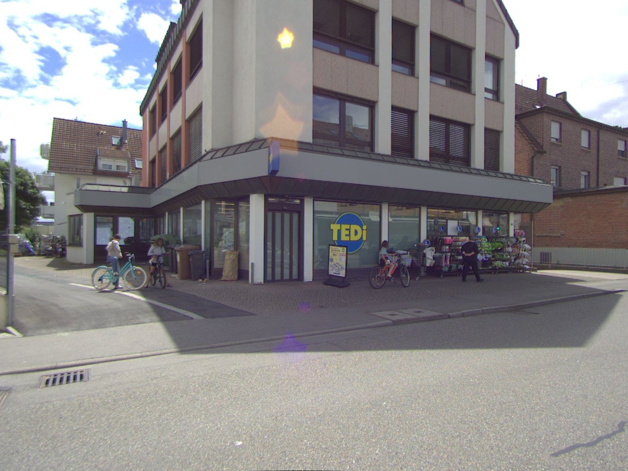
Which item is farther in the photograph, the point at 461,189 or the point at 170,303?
the point at 461,189

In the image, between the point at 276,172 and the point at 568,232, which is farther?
the point at 568,232

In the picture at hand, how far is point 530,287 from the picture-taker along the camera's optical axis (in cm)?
1216

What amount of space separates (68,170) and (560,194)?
3764 cm

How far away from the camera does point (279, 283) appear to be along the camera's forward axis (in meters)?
10.9

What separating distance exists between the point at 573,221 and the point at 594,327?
64.6 ft

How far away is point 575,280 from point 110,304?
49.4 ft

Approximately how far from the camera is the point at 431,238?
14.5 metres

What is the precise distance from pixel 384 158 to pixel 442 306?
5.35m

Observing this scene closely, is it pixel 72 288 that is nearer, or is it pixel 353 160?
pixel 72 288

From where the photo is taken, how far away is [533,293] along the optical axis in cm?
1100

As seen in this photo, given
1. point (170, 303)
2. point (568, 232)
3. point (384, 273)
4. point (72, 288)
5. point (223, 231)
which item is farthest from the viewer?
point (568, 232)

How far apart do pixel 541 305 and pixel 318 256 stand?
243 inches

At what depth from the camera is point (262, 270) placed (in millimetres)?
11323

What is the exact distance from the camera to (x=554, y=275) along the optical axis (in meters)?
15.4

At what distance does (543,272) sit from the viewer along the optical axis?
16.3 metres

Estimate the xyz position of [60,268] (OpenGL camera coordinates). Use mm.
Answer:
(-11172, -1380, -16651)

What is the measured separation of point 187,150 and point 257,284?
7548mm

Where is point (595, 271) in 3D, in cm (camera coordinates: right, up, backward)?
(1255, -153, -1769)

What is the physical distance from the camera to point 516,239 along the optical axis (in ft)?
58.2

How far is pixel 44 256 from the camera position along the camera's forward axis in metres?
23.7

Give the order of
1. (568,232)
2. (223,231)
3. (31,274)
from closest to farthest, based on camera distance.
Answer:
(223,231)
(31,274)
(568,232)

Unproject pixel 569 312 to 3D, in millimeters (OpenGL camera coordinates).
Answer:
(5704, -1659, -8822)
